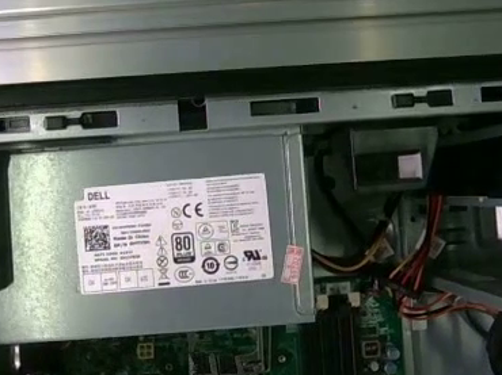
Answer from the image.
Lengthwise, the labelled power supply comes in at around 11.9 centimetres.
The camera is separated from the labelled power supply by 21.5 centimetres.
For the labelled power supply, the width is 7.7 centimetres.
